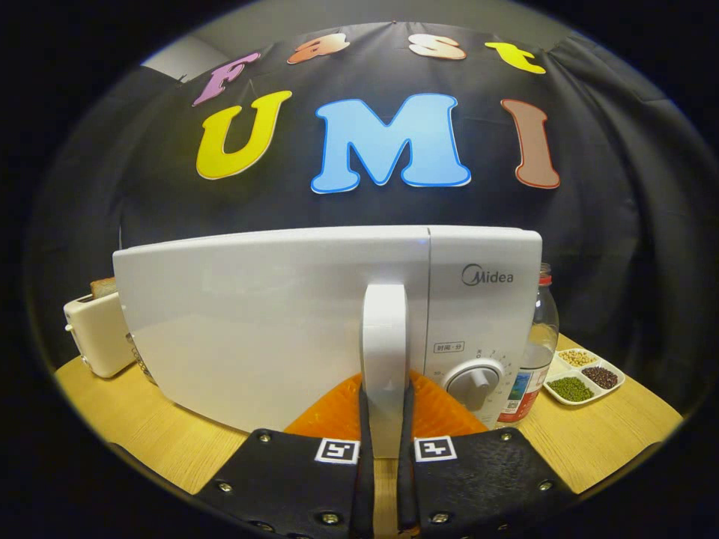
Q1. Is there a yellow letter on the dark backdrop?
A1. Yes, there is a yellow letter on the dark backdrop.

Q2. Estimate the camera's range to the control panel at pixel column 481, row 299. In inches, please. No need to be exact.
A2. Approximately 5 in

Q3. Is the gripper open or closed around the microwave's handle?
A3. The gripper is closed around the handle.

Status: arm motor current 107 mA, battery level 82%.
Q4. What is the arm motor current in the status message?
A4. The arm motor current is 107 mA.

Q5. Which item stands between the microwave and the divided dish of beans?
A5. A plastic bottle stands between the microwave and the divided dish.

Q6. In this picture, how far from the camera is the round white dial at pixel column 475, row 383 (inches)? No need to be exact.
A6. Approximately 5 in

